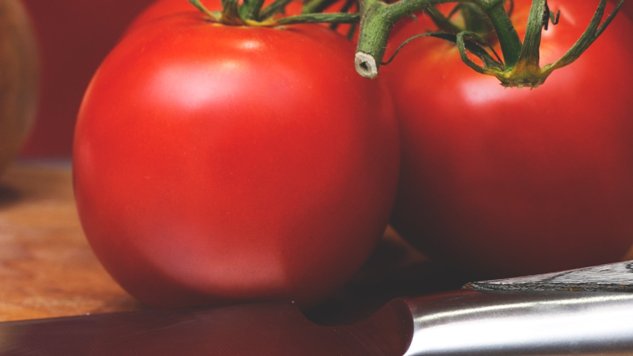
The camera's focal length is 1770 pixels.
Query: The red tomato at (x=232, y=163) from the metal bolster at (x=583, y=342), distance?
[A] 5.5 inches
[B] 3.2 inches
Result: B
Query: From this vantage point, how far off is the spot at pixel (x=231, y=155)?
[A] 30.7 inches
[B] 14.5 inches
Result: B
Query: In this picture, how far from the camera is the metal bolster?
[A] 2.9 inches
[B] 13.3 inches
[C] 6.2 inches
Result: B
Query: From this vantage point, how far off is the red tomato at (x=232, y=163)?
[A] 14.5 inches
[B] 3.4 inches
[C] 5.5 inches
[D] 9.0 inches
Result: A
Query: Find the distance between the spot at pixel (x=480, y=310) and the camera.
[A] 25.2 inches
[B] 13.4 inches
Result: B
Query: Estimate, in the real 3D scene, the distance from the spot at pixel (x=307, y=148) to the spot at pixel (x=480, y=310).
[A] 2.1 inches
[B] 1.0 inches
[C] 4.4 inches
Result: A
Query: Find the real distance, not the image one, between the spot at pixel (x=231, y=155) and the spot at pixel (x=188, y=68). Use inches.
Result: 0.8 inches
